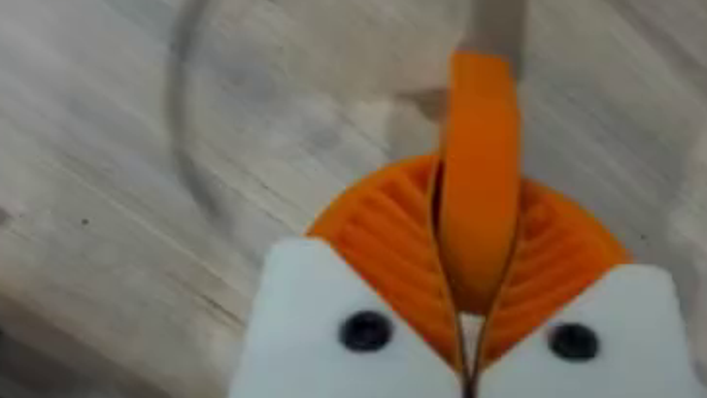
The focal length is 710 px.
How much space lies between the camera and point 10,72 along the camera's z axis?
27.6 cm

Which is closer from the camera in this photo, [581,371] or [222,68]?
[581,371]

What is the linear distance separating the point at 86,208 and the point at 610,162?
0.21 meters

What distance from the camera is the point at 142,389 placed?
13.68 inches

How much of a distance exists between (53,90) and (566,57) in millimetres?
188

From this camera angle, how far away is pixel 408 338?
0.446 ft

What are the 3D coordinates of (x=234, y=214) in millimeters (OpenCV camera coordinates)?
(-47, 6, 293)

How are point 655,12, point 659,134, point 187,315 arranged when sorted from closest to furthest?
point 655,12 → point 659,134 → point 187,315

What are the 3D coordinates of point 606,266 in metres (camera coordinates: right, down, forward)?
(0.060, 0.016, 0.163)

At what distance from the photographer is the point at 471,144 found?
0.587 ft

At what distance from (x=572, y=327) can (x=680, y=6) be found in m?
0.14

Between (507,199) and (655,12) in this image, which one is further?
(655,12)

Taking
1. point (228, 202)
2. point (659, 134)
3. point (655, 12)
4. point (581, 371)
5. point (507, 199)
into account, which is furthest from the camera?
point (228, 202)

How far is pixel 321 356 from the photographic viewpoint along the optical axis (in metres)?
0.14

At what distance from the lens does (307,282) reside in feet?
0.50

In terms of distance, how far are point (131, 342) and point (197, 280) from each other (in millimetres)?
48

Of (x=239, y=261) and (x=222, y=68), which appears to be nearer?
(x=222, y=68)

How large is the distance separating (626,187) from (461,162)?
114 mm

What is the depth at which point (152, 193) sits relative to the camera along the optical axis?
0.29 metres

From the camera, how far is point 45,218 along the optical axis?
307 millimetres

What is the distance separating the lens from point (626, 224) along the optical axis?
0.27m

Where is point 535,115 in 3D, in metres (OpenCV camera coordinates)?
(0.066, -0.030, 0.252)
